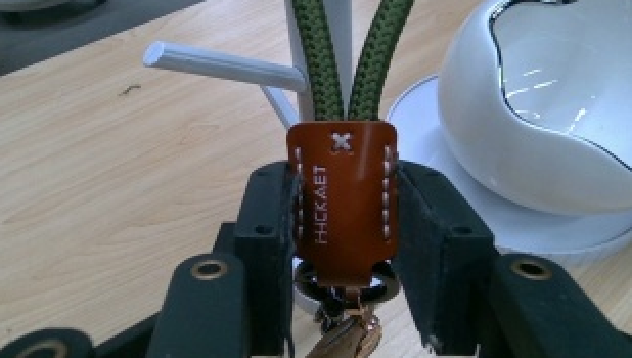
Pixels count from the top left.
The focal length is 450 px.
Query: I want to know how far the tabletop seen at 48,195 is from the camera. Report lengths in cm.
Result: About 29.6 cm.
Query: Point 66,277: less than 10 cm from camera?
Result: No.
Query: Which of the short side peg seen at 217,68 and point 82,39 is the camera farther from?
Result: Point 82,39.
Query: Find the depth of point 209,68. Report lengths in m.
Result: About 0.112 m.
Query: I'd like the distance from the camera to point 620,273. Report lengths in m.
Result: About 0.245 m.
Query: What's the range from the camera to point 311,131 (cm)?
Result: About 9.1 cm.
